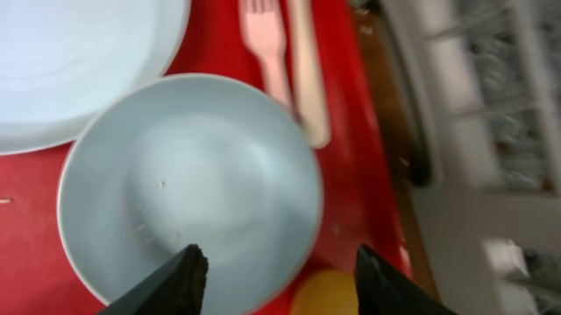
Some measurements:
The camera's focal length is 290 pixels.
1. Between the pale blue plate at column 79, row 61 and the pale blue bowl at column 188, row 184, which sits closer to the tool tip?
the pale blue bowl
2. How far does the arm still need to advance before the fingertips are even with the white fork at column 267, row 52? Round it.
13 centimeters
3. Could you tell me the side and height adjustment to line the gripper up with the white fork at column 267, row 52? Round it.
left: 1 centimeter / up: 5 centimeters
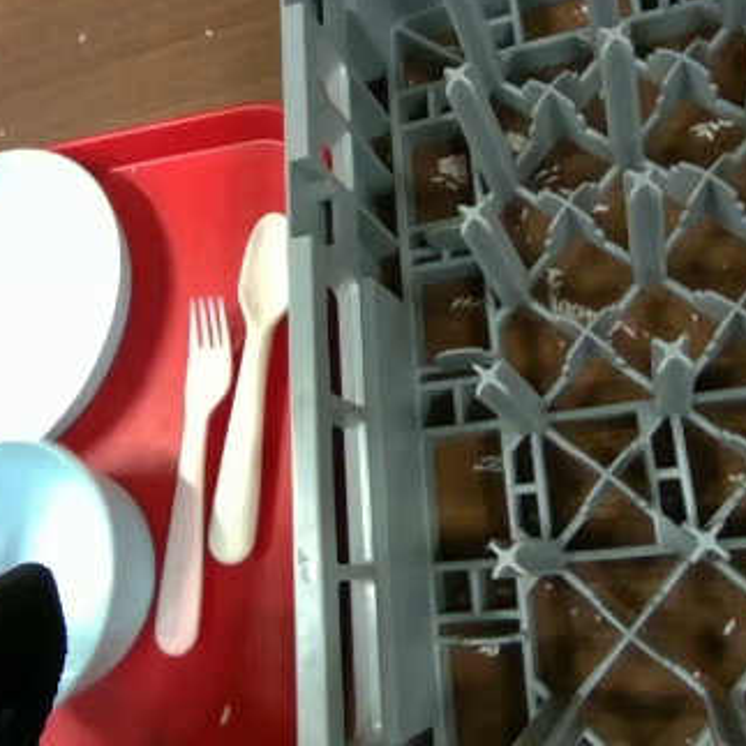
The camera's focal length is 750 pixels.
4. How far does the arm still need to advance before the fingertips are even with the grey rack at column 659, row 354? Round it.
14 centimeters
